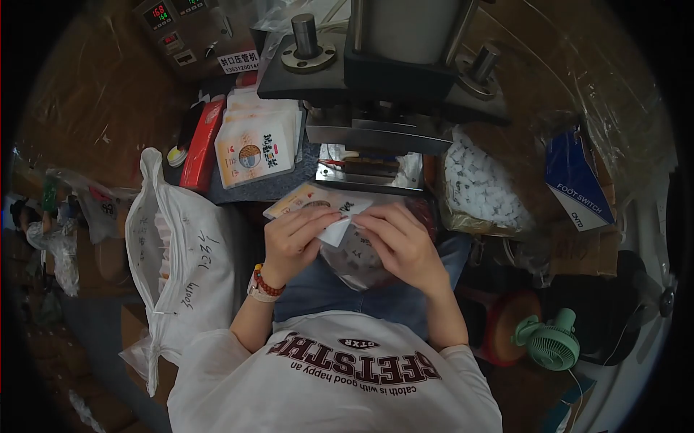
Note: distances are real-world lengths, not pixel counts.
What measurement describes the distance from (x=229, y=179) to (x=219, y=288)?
0.768ft

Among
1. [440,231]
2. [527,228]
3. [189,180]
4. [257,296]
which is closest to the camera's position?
[257,296]

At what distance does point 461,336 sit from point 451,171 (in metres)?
0.313

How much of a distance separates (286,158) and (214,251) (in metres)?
0.242

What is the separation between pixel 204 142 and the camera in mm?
398

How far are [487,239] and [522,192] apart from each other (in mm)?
862

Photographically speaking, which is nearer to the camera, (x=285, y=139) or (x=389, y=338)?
(x=389, y=338)

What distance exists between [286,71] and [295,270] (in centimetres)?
24.3

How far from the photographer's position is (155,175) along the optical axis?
11.87 inches

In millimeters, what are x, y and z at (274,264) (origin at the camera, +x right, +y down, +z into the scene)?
(-95, 55, 287)

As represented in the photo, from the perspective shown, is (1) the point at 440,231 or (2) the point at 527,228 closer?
(2) the point at 527,228

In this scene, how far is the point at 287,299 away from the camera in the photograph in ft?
1.643

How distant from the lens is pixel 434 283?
25.4cm

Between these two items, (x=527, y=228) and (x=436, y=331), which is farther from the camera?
(x=527, y=228)

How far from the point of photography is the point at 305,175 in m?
0.438

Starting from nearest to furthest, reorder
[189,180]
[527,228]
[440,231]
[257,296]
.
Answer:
[257,296] < [527,228] < [189,180] < [440,231]

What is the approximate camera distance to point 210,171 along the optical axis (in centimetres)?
41.5

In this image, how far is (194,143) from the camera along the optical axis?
1.299ft

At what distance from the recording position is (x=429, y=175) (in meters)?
0.432

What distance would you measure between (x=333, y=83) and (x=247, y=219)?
55.5 centimetres

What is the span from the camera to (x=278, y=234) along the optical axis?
0.889ft

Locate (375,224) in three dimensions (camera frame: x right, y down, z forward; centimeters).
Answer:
(3.4, 0.1, 24.4)

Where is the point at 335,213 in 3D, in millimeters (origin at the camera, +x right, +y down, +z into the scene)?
(-12, -13, 296)
